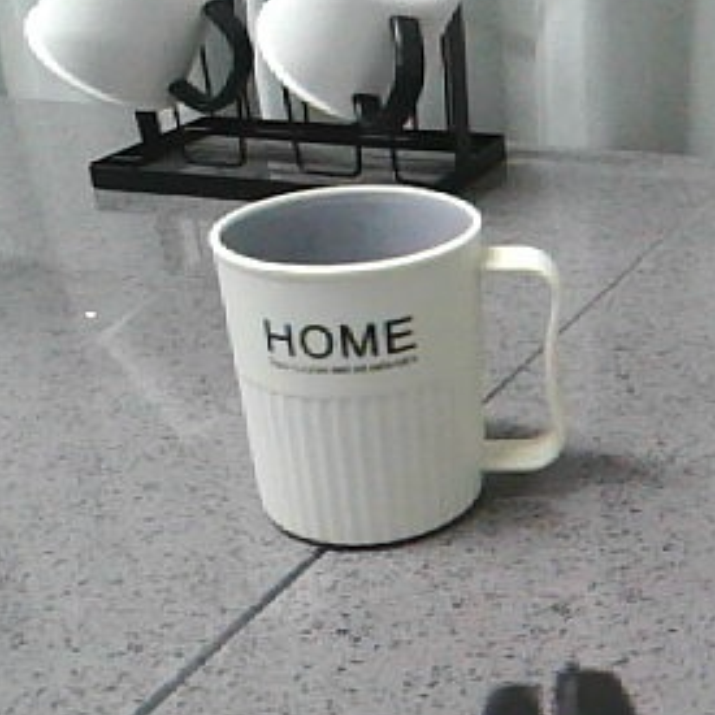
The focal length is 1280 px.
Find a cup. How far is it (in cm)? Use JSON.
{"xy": [354, 308], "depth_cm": 36.3}
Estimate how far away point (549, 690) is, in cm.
34.2
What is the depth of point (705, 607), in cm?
37.4
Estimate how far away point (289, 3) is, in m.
0.65
